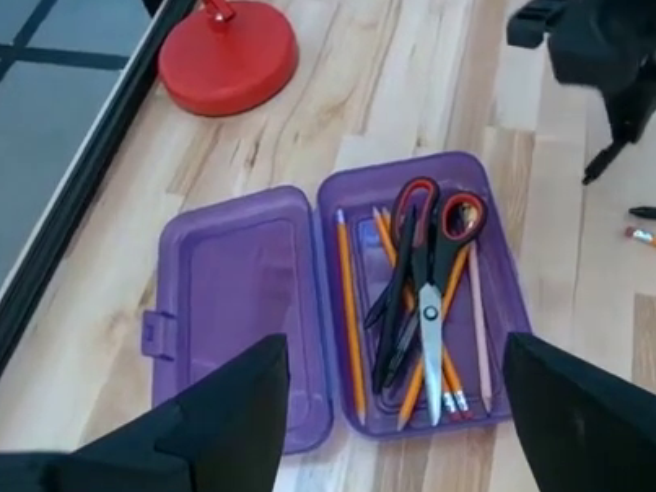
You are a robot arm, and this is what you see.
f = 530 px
How far does the camera sit from the spot at [310, 416]? Report lengths in centimeters. Format: JSON
Answer: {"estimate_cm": 37.5}
How far away does the spot at [651, 106] sit from the point where this was shot? Report lengths in centimeters. Format: JSON
Answer: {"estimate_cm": 36.5}
Say the depth of the spot at [93, 411]. Report lengths in centimeters. Format: JSON
Answer: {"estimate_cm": 41.9}
Say which is more distant from the camera: the spot at [98, 230] or the spot at [624, 121]. Format: JSON
Answer: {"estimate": "spot at [98, 230]"}
How far off is the spot at [585, 145] from whoever took this picture? Report lengths in centimeters. Format: JSON
Answer: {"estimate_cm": 45.9}
Can you tell how far the spot at [367, 486] is from the camera? Report lengths in centimeters. Format: JSON
Answer: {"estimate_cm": 35.8}
